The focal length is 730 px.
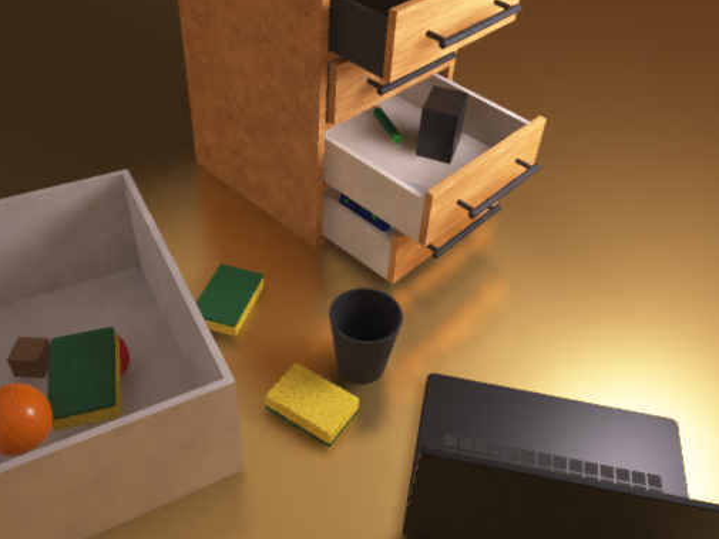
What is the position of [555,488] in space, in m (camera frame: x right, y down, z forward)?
(0.176, 0.196, 0.649)

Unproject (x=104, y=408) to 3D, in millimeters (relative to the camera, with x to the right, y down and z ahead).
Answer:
(-276, 151, 811)

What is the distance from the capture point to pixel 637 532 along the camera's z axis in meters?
0.687

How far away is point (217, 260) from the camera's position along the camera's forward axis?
3.600ft

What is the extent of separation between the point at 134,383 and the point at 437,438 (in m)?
0.384

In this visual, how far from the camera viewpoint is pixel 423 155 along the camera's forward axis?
1.109 metres

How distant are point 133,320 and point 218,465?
0.901 ft

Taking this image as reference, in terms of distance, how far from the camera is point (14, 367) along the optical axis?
916mm

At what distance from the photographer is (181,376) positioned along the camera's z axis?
37.17 inches

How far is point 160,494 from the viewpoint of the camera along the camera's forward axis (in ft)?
2.651

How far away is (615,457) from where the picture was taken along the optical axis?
0.883 meters

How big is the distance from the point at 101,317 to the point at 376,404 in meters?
0.391

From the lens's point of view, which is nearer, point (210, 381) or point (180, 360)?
point (210, 381)

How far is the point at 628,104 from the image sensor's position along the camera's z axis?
1495mm

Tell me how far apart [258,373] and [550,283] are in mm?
462

